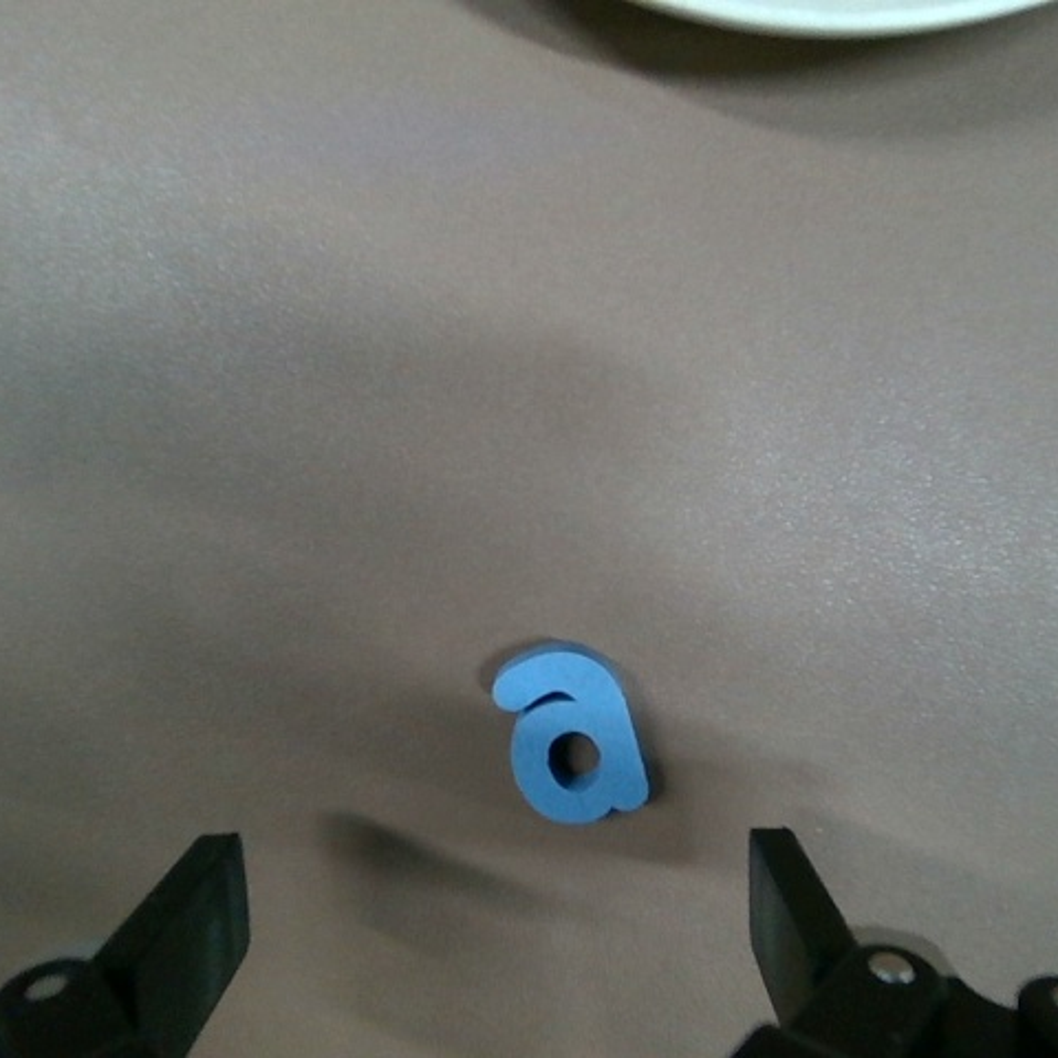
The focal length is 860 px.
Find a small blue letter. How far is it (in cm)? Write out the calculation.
Location: (563, 688)
Edges: (545, 644), (594, 821)
Apparent span = √((594 − 545)² + (821 − 644)²) = 184 px
Real span ≈ 3.5 cm
Depth = focal length × real span ÷ apparent span = 860 × 3.5 ÷ 184 = 16.4 cm
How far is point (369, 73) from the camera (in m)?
0.156
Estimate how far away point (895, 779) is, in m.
0.165
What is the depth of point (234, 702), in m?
0.168
